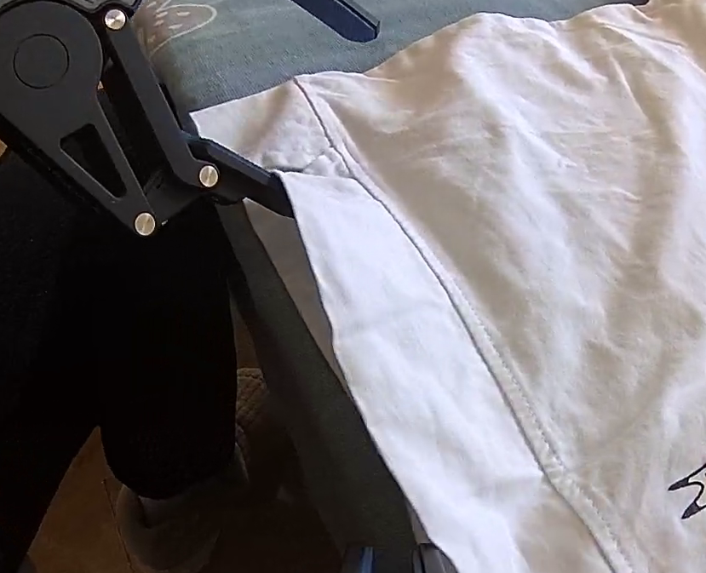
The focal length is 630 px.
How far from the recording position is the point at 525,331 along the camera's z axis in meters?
0.221

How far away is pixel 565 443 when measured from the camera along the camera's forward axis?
192mm

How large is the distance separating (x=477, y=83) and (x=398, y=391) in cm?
18.5

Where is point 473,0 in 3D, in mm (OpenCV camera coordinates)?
(77, -198, 396)

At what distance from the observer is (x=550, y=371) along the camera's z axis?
20.9 centimetres

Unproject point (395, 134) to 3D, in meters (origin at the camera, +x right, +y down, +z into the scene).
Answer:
(0.019, -0.072, 0.291)

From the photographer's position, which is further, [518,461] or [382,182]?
[382,182]

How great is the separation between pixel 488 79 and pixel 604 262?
5.12 inches

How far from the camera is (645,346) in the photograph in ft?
0.700

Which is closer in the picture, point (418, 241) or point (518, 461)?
point (518, 461)

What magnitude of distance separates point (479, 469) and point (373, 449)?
0.119 ft

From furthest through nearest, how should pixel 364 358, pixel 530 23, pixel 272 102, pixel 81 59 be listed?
pixel 530 23, pixel 272 102, pixel 364 358, pixel 81 59

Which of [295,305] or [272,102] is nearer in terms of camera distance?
[295,305]

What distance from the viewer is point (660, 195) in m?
0.264

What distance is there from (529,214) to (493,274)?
3.8cm

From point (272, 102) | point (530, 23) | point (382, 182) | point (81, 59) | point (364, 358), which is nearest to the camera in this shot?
point (81, 59)

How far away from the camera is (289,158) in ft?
0.930

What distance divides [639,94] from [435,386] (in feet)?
0.699

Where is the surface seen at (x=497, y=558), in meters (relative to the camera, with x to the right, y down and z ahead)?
(0.042, 0.078, 0.169)

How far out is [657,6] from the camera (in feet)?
1.213

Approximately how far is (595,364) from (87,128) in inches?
7.13

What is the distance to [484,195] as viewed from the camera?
0.868 feet

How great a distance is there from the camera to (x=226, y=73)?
352 millimetres
